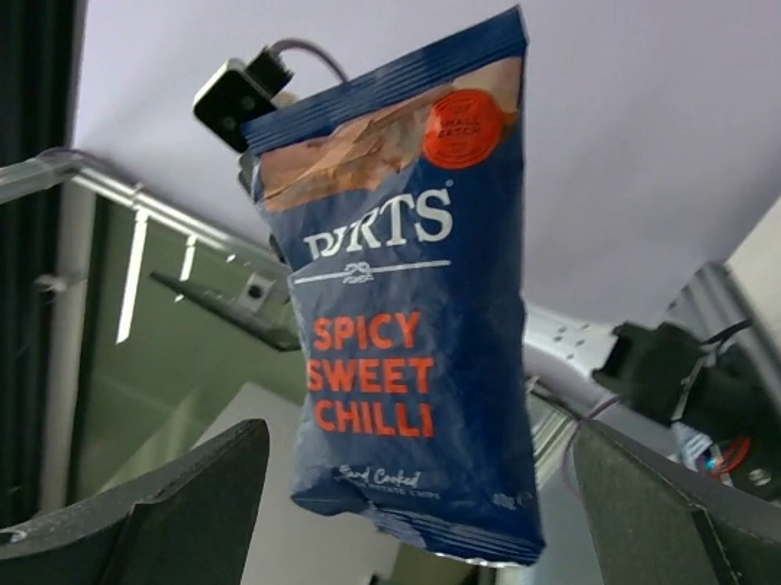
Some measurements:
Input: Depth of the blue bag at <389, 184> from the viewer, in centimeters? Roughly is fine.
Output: Roughly 22cm.
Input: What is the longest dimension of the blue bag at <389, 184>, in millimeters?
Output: Best guess, 186mm.
